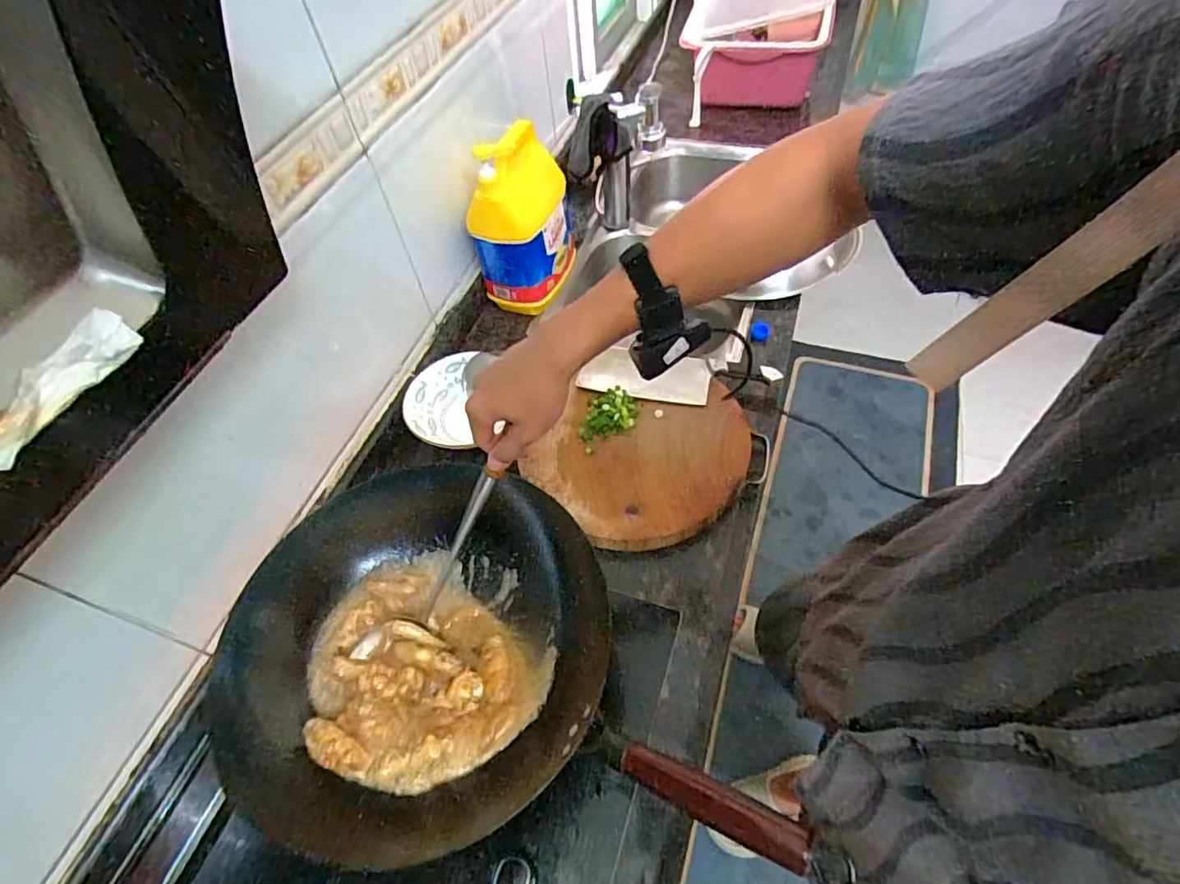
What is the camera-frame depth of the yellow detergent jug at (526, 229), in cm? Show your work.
Edge pixels: (509, 126), (535, 315)
Real size across the line of sight ≈ 33.8 cm
Size in pixels = √((535 - 509)² + (315 - 126)²) = 191 px
Focal length ≈ 570 px
Depth = focal length · real size / size in pixels = 570 · 33.8 / 191 = 100.9 cm
